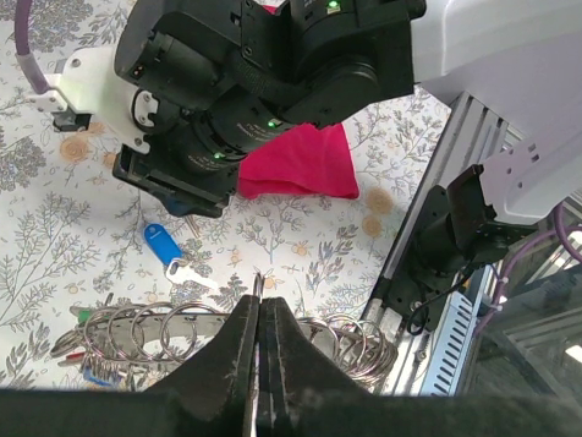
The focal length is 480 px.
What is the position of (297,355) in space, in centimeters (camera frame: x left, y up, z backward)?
(-0.1, -2.7, -9.2)

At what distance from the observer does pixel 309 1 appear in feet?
0.875

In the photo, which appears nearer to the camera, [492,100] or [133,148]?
[133,148]

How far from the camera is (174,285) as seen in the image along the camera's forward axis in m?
0.462

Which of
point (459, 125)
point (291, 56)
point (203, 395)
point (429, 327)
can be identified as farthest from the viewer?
point (459, 125)

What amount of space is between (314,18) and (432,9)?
60mm

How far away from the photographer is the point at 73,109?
1.043ft

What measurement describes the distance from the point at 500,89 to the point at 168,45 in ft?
2.103

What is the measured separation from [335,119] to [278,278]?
0.256 metres

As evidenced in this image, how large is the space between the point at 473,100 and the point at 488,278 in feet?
1.017

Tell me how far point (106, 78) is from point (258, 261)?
0.823 ft

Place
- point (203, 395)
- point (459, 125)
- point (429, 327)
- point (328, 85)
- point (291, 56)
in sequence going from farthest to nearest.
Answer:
point (459, 125), point (429, 327), point (291, 56), point (328, 85), point (203, 395)

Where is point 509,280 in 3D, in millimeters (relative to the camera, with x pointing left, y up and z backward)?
(-286, -82, -631)

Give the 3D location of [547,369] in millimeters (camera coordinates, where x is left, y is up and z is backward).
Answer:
(-324, -191, -602)

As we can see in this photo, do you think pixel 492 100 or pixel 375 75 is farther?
pixel 492 100

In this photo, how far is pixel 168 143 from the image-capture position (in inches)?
14.21

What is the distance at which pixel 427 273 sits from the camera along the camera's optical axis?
0.570m

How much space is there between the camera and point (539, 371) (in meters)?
0.596

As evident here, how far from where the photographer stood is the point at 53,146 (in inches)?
18.86

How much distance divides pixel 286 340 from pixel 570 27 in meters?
0.251

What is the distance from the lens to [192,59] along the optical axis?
0.885 feet

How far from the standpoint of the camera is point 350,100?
27.2cm

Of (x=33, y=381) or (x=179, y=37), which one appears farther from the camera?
(x=33, y=381)
